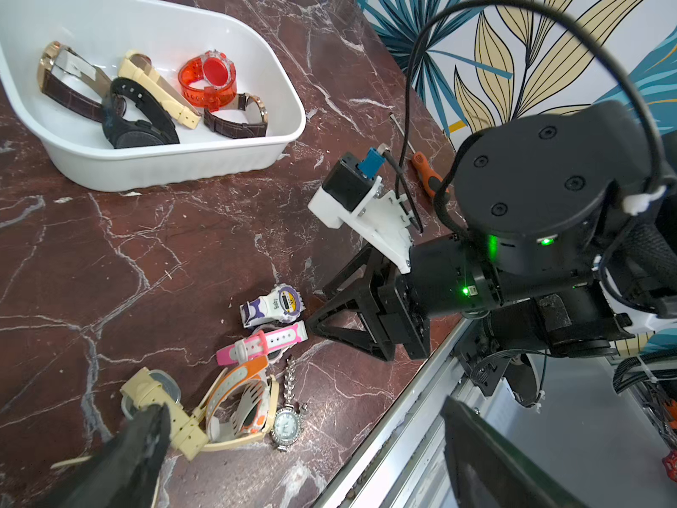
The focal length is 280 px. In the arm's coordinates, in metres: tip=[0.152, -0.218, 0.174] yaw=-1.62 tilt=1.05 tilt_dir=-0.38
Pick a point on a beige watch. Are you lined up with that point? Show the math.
Beige watch: pixel (138, 69)
Spot straight below the gripper: (209, 414)
Gap right in the image ≈ -0.111 m
Gap up in the image ≈ 0.271 m
Image right, in the arm's axes = (cos(yaw), sin(yaw)) = (cos(-1.62), sin(-1.62)) = (-0.049, -0.999)
Image up, in the arm's axes = (-sin(yaw), cos(yaw)) = (0.999, -0.049)
Move = gap right · image right + gap up · image up = -0.111 · (-0.049, -0.999) + 0.271 · (0.999, -0.049) = (0.276, 0.098) m
Target = tip + move = (0.152, -0.218) + (0.276, 0.098) = (0.428, -0.120) m
Distance to move = √(0.276² + 0.098²) = 0.293 m
Lined up (within 0.02 m)? 0.293 ≥ 0.02, so no
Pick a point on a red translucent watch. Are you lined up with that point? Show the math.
Red translucent watch: pixel (211, 67)
Spot straight below the gripper: (209, 414)
Gap right in the image ≈ -0.050 m
Gap up in the image ≈ 0.334 m
Image right, in the arm's axes = (cos(yaw), sin(yaw)) = (cos(-1.62), sin(-1.62)) = (-0.049, -0.999)
Image up, in the arm's axes = (-sin(yaw), cos(yaw)) = (0.999, -0.049)
Move = gap right · image right + gap up · image up = -0.050 · (-0.049, -0.999) + 0.334 · (0.999, -0.049) = (0.336, 0.034) m
Target = tip + move = (0.152, -0.218) + (0.336, 0.034) = (0.488, -0.184) m
Distance to move = √(0.336² + 0.034²) = 0.338 m
Lined up (within 0.02 m)? 0.338 ≥ 0.02, so no
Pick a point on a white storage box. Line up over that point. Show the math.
White storage box: pixel (172, 32)
Spot straight below the gripper: (209, 414)
Gap right in the image ≈ -0.096 m
Gap up in the image ≈ 0.335 m
Image right, in the arm's axes = (cos(yaw), sin(yaw)) = (cos(-1.62), sin(-1.62)) = (-0.049, -0.999)
Image up, in the arm's axes = (-sin(yaw), cos(yaw)) = (0.999, -0.049)
Move = gap right · image right + gap up · image up = -0.096 · (-0.049, -0.999) + 0.335 · (0.999, -0.049) = (0.339, 0.079) m
Target = tip + move = (0.152, -0.218) + (0.339, 0.079) = (0.491, -0.139) m
Distance to move = √(0.339² + 0.079²) = 0.348 m
Lined up before the move (within 0.02 m)? 0.348 ≥ 0.02, so no
